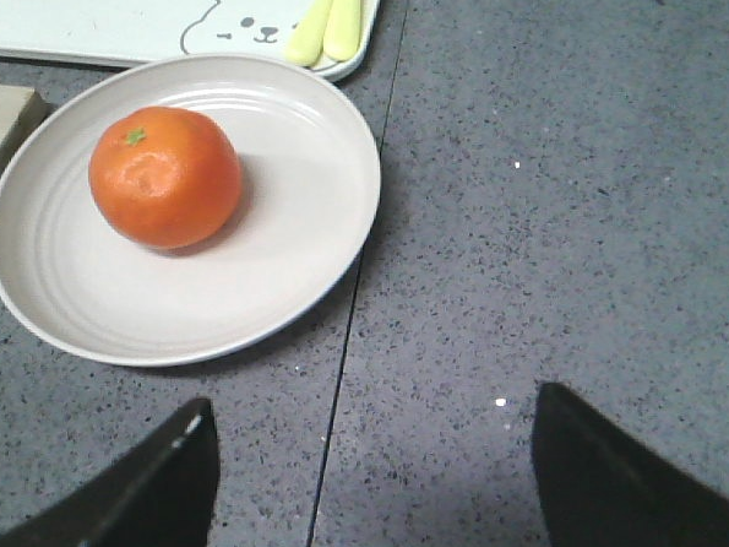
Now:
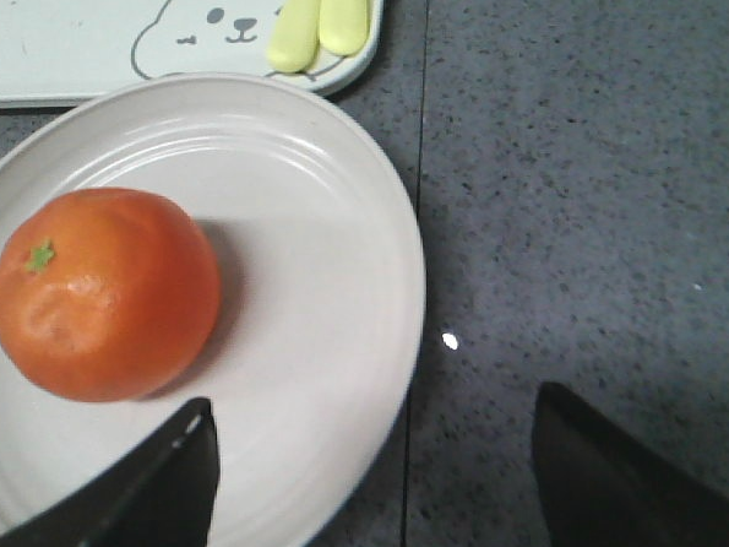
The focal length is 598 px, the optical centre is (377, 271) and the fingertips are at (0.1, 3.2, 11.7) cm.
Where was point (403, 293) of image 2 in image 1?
[364, 202]
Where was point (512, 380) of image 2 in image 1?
[427, 266]
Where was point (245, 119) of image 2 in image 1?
[266, 89]
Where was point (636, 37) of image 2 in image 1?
[536, 76]
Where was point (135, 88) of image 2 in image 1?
[190, 58]
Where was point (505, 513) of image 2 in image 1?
[410, 343]
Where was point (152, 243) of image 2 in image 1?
[208, 140]
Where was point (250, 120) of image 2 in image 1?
[269, 90]
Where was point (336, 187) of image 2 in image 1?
[325, 140]
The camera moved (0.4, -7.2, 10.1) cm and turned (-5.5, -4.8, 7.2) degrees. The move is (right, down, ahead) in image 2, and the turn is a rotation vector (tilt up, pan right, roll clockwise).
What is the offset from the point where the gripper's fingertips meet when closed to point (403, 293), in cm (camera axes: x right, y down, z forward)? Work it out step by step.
Same point in image 1: (364, 202)
Lens distortion: small
With the camera's turn undone = (364, 202) rotated by (5.5, 4.8, -7.2) degrees = (402, 142)
Parallax in y = 142 - 293 = -151 px
Pixels from centre = 142 - 271 = -129 px
Depth = (focal length · move down - pixels from centre · move ahead) / parallax = (598 · (-7.2) - (-129) · 10.1) / (-151) = (-4305.6 - (-1302.9)) / (-151) = -3002.7 / (-151) = 19.9 cm
Right of the camera = (x - centre x) · depth / focal length = (403 - 377) · 19.9 / 598 = 0.9 cm
Down from the camera = (y - centre y) · depth / focal length = (293 - 271) · 19.9 / 598 = 0.7 cm
Offset = (right, down, depth) - fingertips = (0.9, 0.7, 19.9) - (0.1, 3.2, 11.7) = (0.8, -2.5, 8.2) cm
Between the fingers? no
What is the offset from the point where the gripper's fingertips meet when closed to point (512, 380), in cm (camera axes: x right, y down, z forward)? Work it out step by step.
Same point in image 1: (427, 266)
Lens distortion: small
With the camera's turn undone = (427, 266) rotated by (5.5, 4.8, -7.2) degrees = (474, 199)
Parallax in y = 199 - 380 = -181 px
Pixels from centre = 199 - 271 = -72 px
Depth = (focal length · move down - pixels from centre · move ahead) / parallax = (598 · (-7.2) - (-72) · 10.1) / (-181) = (-4305.6 - (-727.2)) / (-181) = -3578.4 / (-181) = 19.8 cm
Right of the camera = (x - centre x) · depth / focal length = (512 - 377) · 19.8 / 598 = 4.5 cm
Down from the camera = (y - centre y) · depth / focal length = (380 - 271) · 19.8 / 598 = 3.6 cm
Offset = (right, down, depth) - fingertips = (4.5, 3.6, 19.8) - (0.1, 3.2, 11.7) = (4.4, 0.4, 8.1) cm
Between the fingers? no
